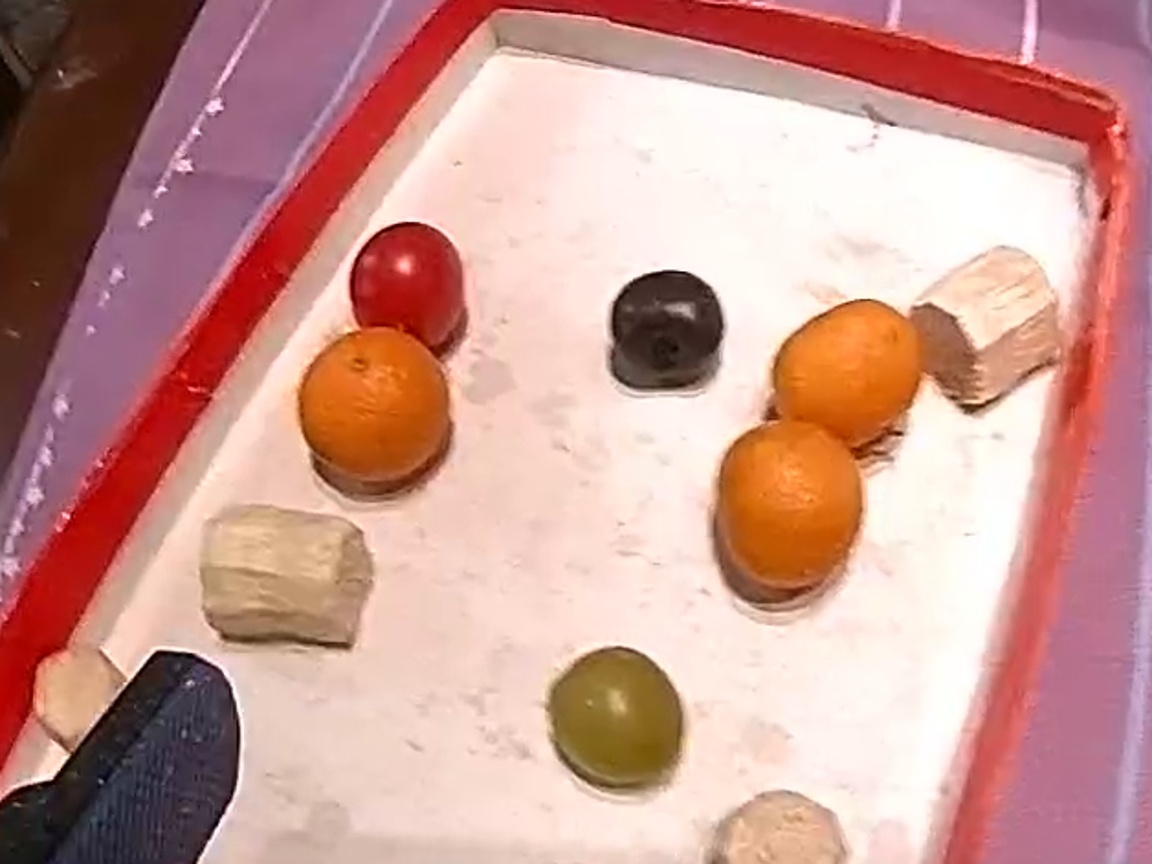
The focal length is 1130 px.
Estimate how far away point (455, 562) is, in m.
0.246
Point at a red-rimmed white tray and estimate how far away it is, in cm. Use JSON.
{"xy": [742, 26], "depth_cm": 31.8}
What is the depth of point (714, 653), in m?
0.231
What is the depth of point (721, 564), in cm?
24.2
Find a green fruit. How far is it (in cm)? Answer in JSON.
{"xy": [617, 714], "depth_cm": 20.2}
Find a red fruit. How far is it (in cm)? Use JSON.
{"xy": [406, 283], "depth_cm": 26.5}
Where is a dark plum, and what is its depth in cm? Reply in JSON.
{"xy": [663, 329], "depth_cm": 26.0}
